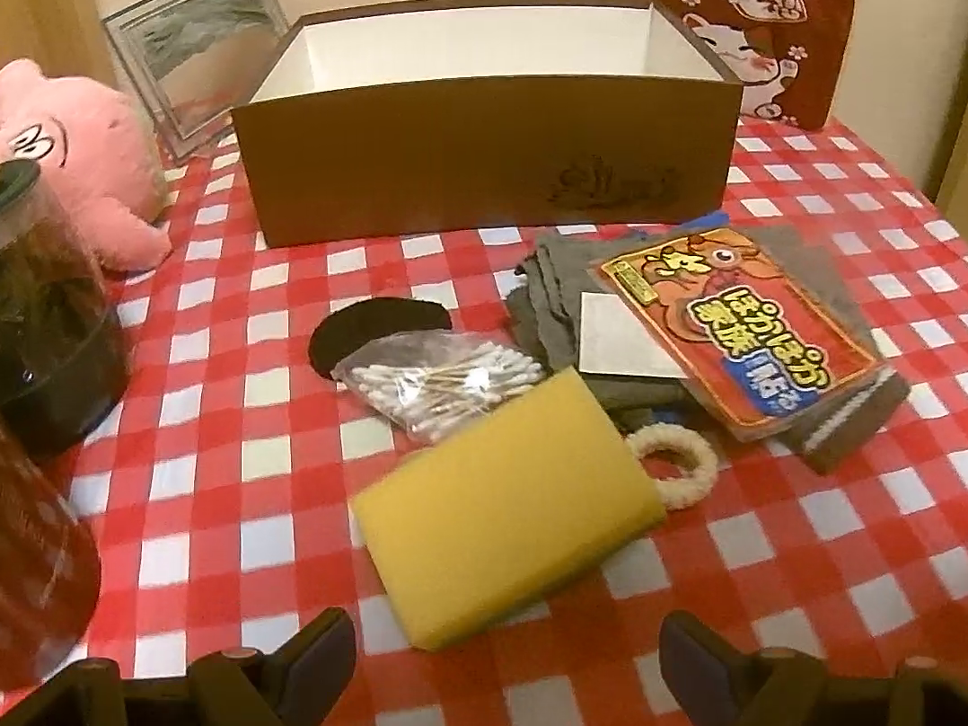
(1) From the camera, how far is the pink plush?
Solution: 36.7cm
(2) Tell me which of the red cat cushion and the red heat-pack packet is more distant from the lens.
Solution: the red cat cushion
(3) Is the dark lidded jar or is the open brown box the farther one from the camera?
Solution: the open brown box
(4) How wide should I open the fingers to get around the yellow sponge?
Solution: 7.3cm
